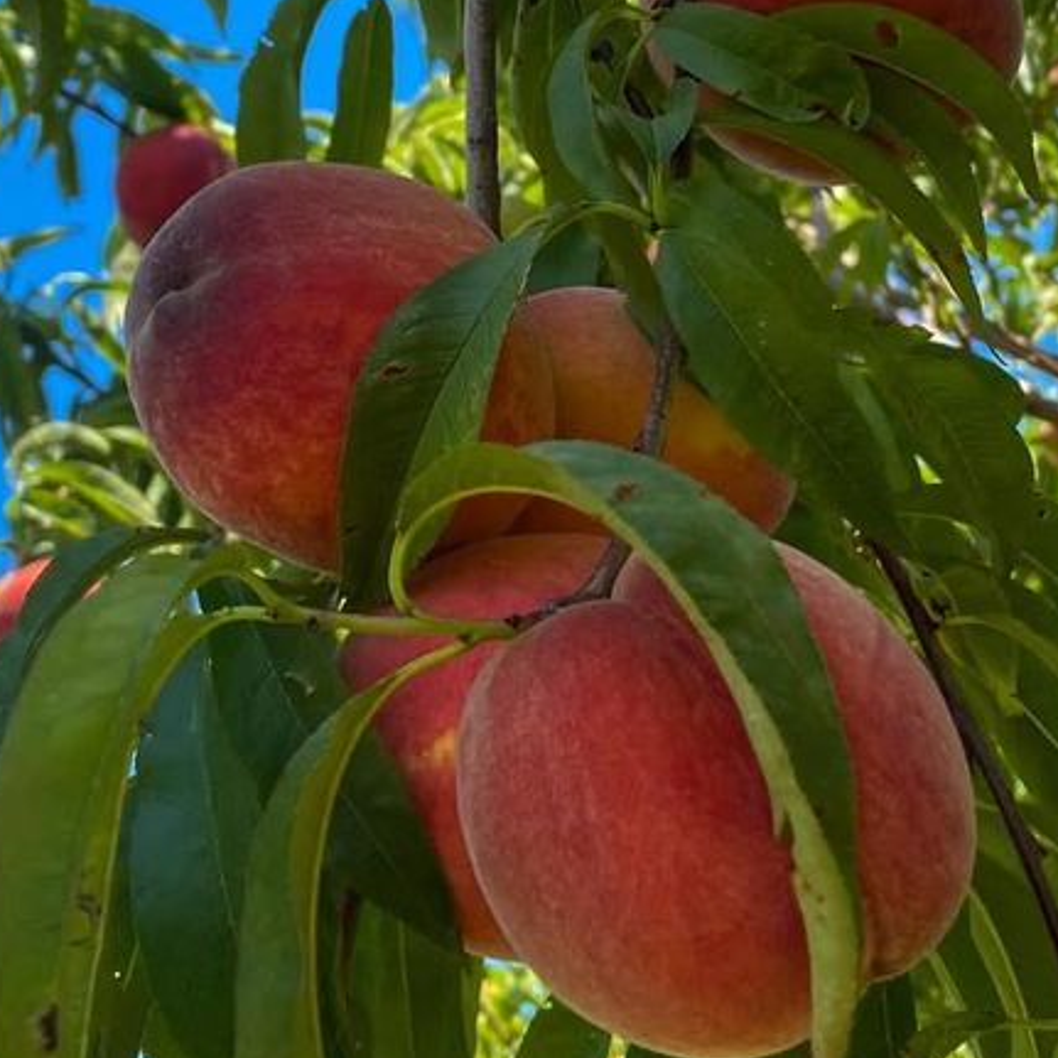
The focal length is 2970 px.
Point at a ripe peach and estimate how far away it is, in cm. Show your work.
Position in the image: (693, 816)
Edge pixels: (462, 796), (968, 840)
Size in the image = sqrt((968 - 462)^2 + (840 - 796)^2) = 508 px
Physical size ≈ 7.5 cm
Depth = focal length * physical size / size in the image = 2970 * 7.5 / 508 = 43.8 cm
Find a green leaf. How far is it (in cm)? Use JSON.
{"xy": [67, 934], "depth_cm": 41.1}
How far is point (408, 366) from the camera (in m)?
0.466
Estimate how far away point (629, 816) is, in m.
0.431
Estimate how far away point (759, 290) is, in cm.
46.0
